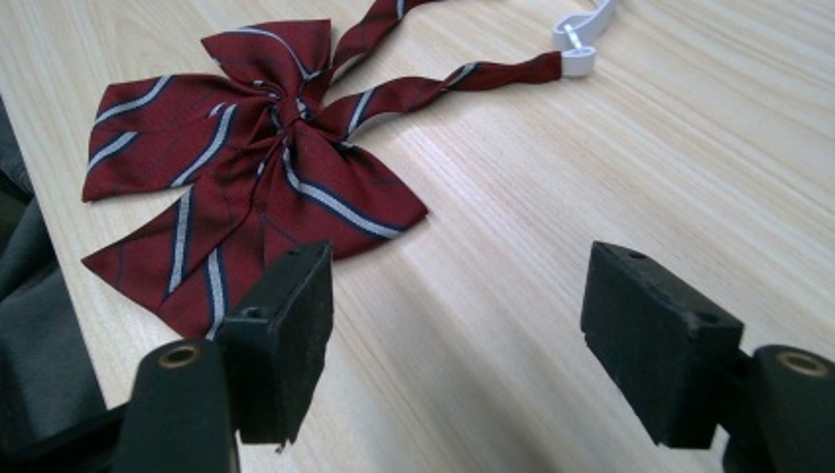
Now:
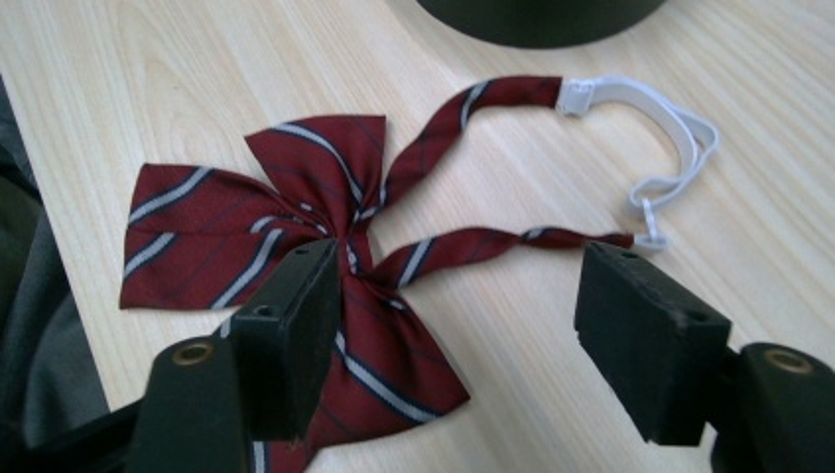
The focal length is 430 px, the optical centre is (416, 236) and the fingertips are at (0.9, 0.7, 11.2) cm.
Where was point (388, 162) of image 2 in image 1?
[334, 47]
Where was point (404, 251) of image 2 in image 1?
[350, 100]
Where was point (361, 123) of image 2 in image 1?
[308, 25]
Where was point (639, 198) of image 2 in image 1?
[561, 28]
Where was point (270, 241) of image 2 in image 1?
[227, 116]
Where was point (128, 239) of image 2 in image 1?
[92, 138]
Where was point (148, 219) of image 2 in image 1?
[112, 121]
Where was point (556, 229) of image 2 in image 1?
[487, 63]
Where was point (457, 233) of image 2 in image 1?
[397, 81]
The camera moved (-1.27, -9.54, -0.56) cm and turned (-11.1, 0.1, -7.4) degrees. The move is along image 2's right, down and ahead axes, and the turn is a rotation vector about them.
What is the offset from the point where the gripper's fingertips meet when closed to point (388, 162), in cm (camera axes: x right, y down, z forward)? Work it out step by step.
Match in image 1: (334, 47)
Lens distortion: small
With the camera's turn undone = (334, 47) rotated by (11.1, -0.1, 7.4) degrees = (357, -74)
Shift in y = -74 - 162 = -236 px
Pixels from centre = -74 - 236 = -310 px
Depth = (focal length · move down - pixels from centre · move ahead) / shift = (430 · (-9.54) - (-310) · (-0.56)) / (-236) = (-4102.2 - 173.6) / (-236) = -4275.8 / (-236) = 18.1 cm
Right of the camera = (x - centre x) · depth / focal length = (388 - 416) · 18.1 / 430 = -1.2 cm
Down from the camera = (y - centre y) · depth / focal length = (162 - 236) · 18.1 / 430 = -3.1 cm
From the fingertips = (right, down, depth) - fingertips = (-1.2, -3.1, 18.1) - (0.9, 0.7, 11.2) = (-2.1, -3.8, 6.9) cm
Between the fingers? no
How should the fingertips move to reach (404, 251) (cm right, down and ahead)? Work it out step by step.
Match in image 1: (350, 100)
Lens distortion: small
With the camera's turn undone = (350, 100) rotated by (11.1, -0.1, 7.4) degrees = (369, -7)
Shift in y = -7 - 251 = -258 px
Pixels from centre = -7 - 236 = -243 px
Depth = (focal length · move down - pixels from centre · move ahead) / shift = (430 · (-9.54) - (-243) · (-0.56)) / (-258) = (-4102.2 - 136.08) / (-258) = -4238.28 / (-258) = 16.4 cm
Right of the camera = (x - centre x) · depth / focal length = (404 - 416) · 16.4 / 430 = -0.5 cm
Down from the camera = (y - centre y) · depth / focal length = (251 - 236) · 16.4 / 430 = 0.6 cm
From the fingertips = (right, down, depth) - fingertips = (-0.5, 0.6, 16.4) - (0.9, 0.7, 11.2) = (-1.4, -0.1, 5.2) cm
Between the fingers? no
